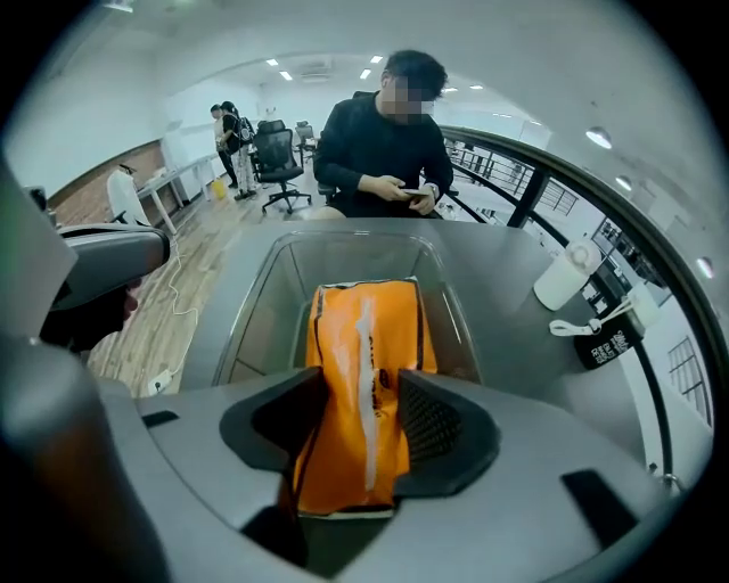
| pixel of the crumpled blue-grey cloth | Not in frame. |
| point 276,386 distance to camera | 6 centimeters. |
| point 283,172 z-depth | 176 centimeters. |
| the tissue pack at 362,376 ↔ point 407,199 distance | 65 centimeters. |
